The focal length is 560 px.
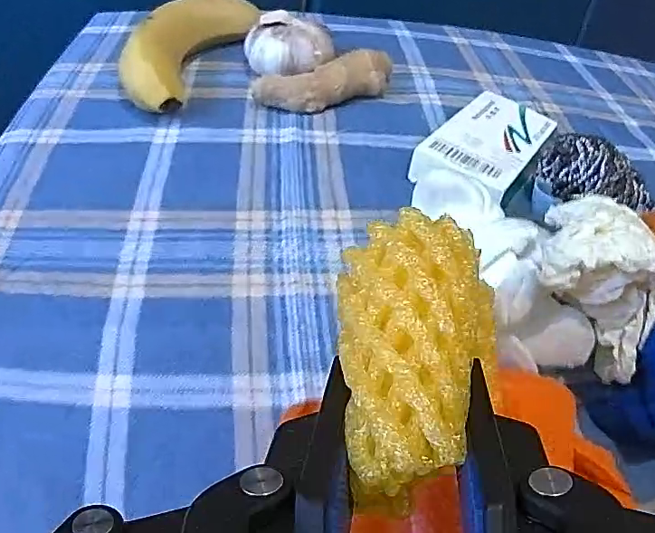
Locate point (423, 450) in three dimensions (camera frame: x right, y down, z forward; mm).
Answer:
(15, 29, 85)

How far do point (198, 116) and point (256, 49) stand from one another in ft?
0.196

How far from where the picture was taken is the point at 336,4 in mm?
571

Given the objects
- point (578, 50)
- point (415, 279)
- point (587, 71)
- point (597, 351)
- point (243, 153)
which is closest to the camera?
point (415, 279)

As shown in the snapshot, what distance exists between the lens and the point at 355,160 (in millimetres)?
282

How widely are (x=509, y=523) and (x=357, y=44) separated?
14.33 inches

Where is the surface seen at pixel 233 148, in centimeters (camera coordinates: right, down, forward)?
(-4.9, -5.9, 28.0)

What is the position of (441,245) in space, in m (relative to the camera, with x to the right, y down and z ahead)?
(0.023, -0.004, 0.110)

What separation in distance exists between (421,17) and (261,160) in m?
0.458

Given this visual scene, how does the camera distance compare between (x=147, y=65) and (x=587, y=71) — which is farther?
(x=587, y=71)

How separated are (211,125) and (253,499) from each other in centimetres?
24.8

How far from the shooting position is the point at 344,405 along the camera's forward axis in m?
0.095

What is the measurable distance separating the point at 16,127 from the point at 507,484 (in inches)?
12.13

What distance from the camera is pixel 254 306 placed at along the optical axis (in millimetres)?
210

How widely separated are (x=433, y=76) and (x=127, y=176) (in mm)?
211

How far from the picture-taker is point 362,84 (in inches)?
12.45

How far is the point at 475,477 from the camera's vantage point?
0.080 metres

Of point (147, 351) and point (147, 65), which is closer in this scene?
point (147, 351)

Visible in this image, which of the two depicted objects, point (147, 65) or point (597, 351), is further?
point (147, 65)

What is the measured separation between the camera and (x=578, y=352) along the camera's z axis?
0.173 metres

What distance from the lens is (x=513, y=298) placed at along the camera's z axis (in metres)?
0.168

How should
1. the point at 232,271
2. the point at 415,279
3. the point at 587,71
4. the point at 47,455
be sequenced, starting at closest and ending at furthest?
1. the point at 415,279
2. the point at 47,455
3. the point at 232,271
4. the point at 587,71

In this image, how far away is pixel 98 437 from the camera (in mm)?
165
